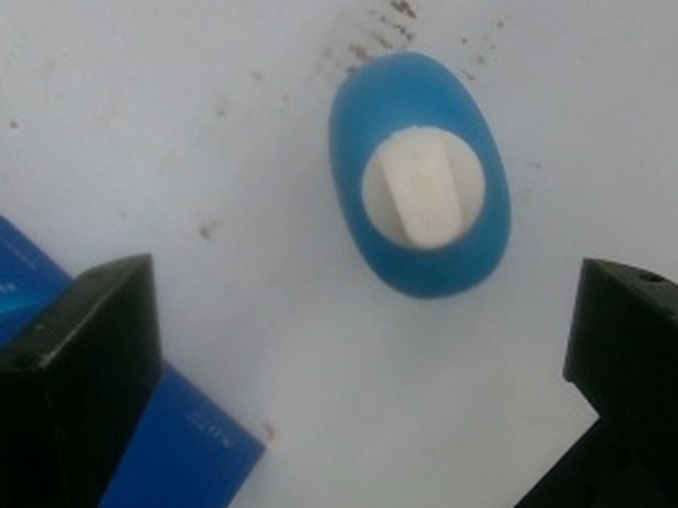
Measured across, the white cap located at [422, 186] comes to 32 mm.
